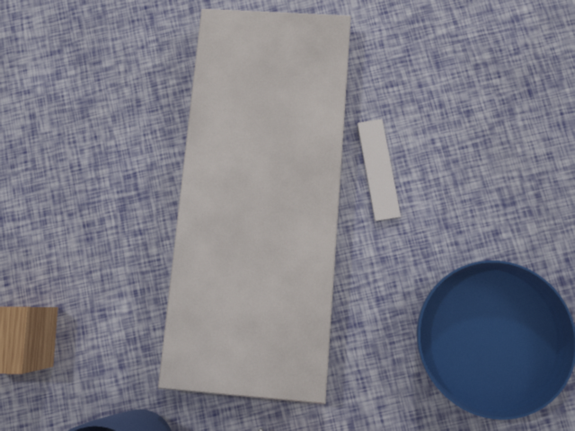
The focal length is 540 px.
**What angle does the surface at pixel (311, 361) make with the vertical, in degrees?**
90

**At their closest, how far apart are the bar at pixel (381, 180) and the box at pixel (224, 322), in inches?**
0.4

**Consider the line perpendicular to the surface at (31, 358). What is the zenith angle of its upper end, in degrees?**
90

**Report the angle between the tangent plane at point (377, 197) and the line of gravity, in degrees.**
90

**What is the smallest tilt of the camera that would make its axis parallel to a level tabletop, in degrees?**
80

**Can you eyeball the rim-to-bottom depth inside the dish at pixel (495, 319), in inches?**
0.7

